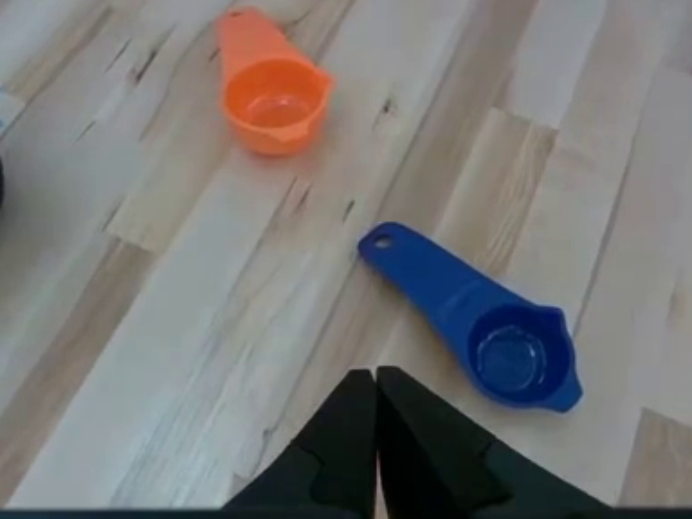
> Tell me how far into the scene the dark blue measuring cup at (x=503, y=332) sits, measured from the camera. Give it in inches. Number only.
11.7
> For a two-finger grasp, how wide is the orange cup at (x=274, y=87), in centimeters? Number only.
5.8
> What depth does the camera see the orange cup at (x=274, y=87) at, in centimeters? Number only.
35.1
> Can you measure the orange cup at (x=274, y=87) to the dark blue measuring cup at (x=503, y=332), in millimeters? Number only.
196
